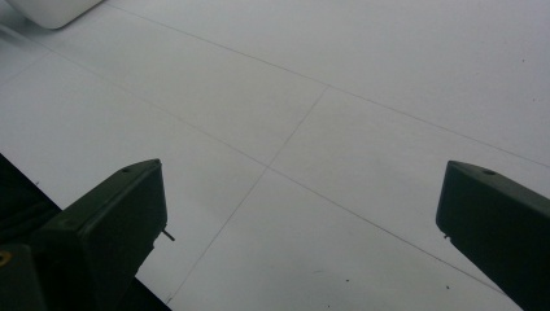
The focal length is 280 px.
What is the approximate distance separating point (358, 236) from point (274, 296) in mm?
63

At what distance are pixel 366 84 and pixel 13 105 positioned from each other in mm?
342

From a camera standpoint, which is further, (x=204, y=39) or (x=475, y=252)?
(x=204, y=39)

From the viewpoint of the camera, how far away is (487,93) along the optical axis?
0.221 metres

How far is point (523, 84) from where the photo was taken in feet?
0.727

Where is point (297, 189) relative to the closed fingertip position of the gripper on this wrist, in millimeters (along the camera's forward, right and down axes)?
(87, 8, 18)

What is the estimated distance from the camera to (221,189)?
8.14 inches

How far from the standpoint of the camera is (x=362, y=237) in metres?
0.178

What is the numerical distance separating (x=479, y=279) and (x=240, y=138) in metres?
0.180

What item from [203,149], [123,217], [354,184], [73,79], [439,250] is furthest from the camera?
[73,79]

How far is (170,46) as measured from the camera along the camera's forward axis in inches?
11.82

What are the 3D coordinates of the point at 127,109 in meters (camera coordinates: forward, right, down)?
(0.260, -0.136, -0.042)

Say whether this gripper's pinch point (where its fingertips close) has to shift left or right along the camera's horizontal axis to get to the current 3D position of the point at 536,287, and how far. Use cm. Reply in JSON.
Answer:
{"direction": "right", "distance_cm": 5.2}

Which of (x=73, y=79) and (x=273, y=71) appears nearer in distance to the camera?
(x=273, y=71)

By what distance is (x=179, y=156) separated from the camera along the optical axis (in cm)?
22.6

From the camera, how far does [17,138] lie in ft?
0.844

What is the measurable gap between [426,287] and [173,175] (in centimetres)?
18.5

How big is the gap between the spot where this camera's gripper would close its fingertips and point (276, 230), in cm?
8.7

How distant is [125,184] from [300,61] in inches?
8.74

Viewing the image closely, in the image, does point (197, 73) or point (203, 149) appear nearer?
point (203, 149)

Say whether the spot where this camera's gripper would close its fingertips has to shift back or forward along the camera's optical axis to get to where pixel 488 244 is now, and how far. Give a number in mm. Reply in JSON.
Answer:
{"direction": "back", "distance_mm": 37}

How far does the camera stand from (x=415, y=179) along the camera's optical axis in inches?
7.59

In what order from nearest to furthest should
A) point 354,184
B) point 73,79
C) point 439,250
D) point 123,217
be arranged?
point 123,217 → point 439,250 → point 354,184 → point 73,79

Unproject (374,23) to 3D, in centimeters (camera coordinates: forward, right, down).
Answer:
(28.0, 9.9, -13.1)

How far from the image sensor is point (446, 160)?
19.7 cm

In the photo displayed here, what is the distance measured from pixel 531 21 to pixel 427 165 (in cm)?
19.1

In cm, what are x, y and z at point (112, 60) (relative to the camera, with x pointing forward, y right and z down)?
(29.9, -17.3, -10.1)
